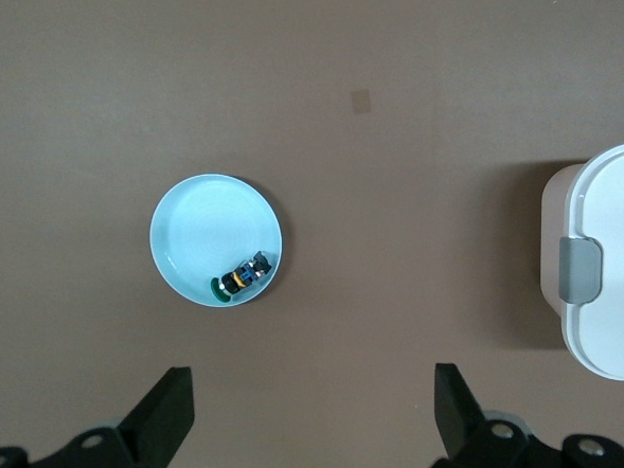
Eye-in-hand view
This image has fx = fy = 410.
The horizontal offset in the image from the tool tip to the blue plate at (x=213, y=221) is 17 cm left.
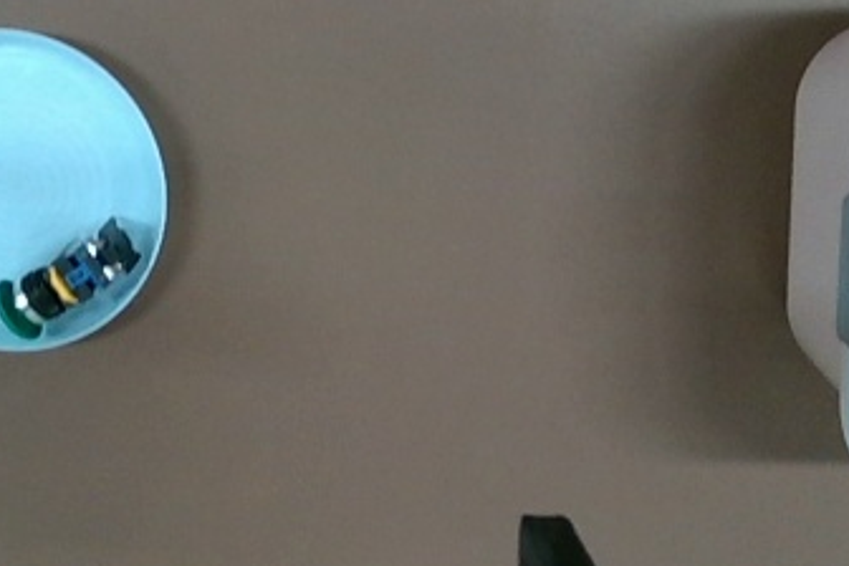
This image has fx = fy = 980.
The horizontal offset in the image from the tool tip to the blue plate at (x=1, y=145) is 16 cm left.
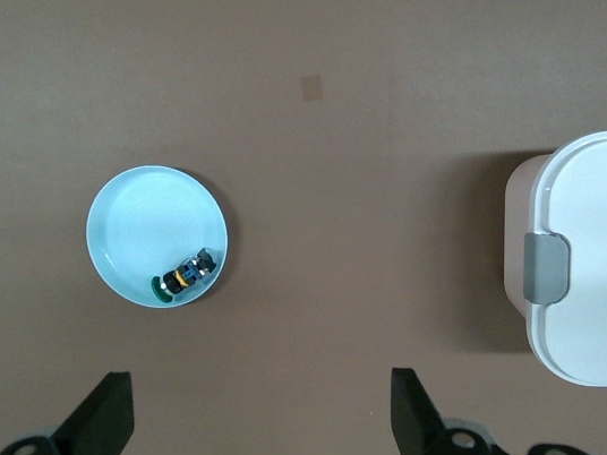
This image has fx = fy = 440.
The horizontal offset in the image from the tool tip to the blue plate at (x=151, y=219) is 17 cm left.
